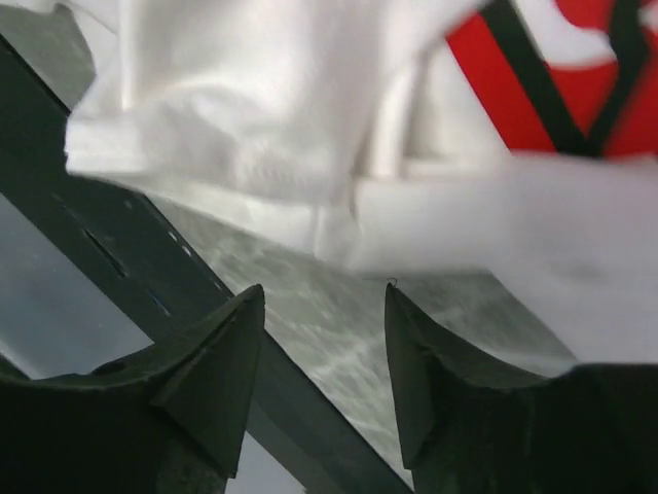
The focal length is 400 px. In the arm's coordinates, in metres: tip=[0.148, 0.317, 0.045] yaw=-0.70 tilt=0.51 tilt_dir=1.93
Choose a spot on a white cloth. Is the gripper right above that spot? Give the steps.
White cloth: pixel (323, 126)
Where the gripper would land: (358, 248)
Offset right in the picture ≈ 0.000 m
Offset up in the picture ≈ 0.063 m
Picture right, in the arm's axes = (cos(yaw), sin(yaw)) = (cos(-0.70), sin(-0.70)) = (0.765, -0.644)
Picture up, in the arm's axes = (-sin(yaw), cos(yaw)) = (0.644, 0.765)
Move = offset right * picture right + offset up * picture up = 0.000 * (0.765, -0.644) + 0.063 * (0.644, 0.765) = (0.041, 0.048) m
Target = tip + move = (0.148, 0.317) + (0.041, 0.048) = (0.189, 0.365) m
Distance to move = sqrt(0.041^2 + 0.048^2) = 0.063 m
Lined up (within 0.02 m)? 0.063 >= 0.02, so no
